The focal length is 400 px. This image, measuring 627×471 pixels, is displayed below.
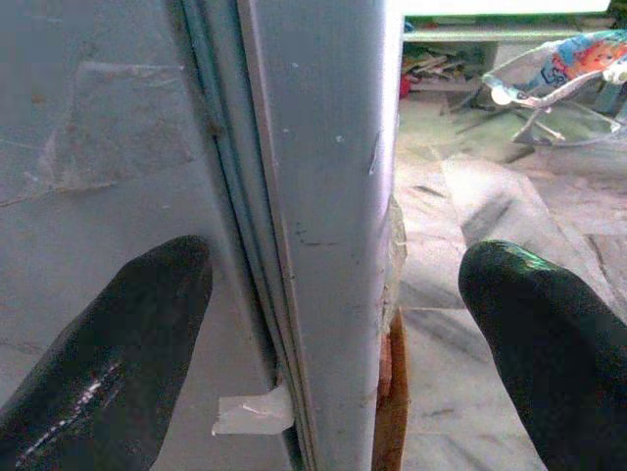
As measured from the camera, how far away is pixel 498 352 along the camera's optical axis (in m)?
0.087

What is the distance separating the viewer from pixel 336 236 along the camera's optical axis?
98mm

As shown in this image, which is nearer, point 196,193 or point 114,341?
point 114,341

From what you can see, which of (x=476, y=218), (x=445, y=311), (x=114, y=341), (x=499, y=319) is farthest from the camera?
(x=476, y=218)

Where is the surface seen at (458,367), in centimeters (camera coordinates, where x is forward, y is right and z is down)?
(89.6, 31.9, 29.5)

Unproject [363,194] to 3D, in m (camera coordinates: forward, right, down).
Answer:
(0.091, 0.011, -0.009)

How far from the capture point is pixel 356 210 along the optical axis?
0.093m

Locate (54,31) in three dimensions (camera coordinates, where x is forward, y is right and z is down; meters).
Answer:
(0.075, -0.049, -0.038)

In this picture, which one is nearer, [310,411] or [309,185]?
[309,185]

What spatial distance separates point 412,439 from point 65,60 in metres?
0.883

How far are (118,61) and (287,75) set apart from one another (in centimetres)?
3.4

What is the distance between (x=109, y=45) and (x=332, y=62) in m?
0.043

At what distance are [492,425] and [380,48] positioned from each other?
92.1 cm

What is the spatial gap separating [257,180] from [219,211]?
0.045ft

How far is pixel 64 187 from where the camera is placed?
0.094 metres

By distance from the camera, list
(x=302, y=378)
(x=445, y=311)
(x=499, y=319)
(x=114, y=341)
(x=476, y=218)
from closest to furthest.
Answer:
(x=114, y=341)
(x=499, y=319)
(x=302, y=378)
(x=445, y=311)
(x=476, y=218)

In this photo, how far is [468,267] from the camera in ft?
0.329

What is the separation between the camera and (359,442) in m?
0.173

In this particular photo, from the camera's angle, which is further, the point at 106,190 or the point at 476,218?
the point at 476,218

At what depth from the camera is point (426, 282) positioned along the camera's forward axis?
3.368ft

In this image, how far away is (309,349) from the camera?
0.135 meters

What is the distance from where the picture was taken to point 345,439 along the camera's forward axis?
0.169 meters
